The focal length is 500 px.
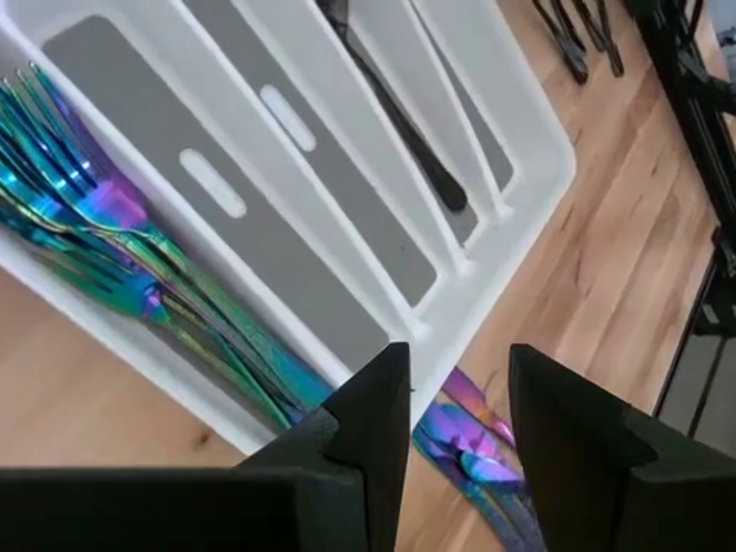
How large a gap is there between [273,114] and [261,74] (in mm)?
22

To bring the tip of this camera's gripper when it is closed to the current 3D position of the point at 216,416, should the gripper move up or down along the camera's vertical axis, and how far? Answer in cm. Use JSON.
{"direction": "down", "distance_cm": 4.5}

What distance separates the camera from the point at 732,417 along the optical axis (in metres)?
2.917

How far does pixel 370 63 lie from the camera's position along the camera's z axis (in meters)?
0.317

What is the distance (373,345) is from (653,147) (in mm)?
436

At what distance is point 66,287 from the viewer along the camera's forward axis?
22.1cm

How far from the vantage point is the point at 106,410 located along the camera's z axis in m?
0.240

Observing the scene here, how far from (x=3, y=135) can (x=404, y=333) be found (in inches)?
8.74

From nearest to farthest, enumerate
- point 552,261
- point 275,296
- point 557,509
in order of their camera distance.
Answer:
1. point 557,509
2. point 275,296
3. point 552,261

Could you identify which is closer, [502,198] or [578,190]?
[502,198]

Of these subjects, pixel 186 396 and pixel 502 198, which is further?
pixel 502 198

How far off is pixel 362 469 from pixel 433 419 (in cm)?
30.5

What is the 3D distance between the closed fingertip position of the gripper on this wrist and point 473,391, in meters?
0.279

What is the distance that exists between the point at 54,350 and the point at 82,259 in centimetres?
4.3

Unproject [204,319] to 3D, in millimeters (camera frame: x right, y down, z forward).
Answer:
(-78, 21, 250)

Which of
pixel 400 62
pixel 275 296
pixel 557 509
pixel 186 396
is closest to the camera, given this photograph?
pixel 557 509

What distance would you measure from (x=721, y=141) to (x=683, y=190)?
98mm

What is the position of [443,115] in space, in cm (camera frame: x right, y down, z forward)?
(5.1, -10.6, 32.6)

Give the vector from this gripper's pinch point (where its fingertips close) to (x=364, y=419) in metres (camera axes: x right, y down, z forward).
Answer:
(-0.021, 0.000, -0.037)

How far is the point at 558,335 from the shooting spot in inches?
17.18

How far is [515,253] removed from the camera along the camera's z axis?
1.072ft

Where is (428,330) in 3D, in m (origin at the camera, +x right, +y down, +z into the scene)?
(0.041, 0.036, 0.326)

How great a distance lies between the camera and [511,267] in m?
0.323

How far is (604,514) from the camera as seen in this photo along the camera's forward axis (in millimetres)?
60

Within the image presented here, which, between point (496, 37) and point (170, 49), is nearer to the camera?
point (170, 49)

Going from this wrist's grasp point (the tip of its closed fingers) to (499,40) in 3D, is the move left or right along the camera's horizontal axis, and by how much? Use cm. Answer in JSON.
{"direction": "right", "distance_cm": 6.7}

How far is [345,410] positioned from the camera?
0.243ft
